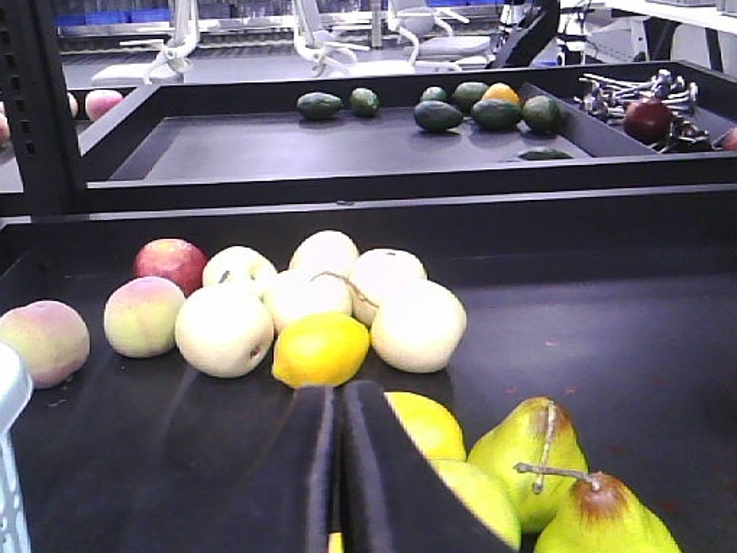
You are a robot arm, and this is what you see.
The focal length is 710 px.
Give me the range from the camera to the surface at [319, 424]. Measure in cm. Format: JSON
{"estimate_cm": 10.0}
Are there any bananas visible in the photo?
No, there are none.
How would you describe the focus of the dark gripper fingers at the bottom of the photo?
The gripper fingers appear blurred and out of focus.
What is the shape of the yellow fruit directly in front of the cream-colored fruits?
Oval with slightly pointed ends
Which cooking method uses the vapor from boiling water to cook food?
Steaming
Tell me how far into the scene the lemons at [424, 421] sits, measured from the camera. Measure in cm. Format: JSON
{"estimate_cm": 48.9}
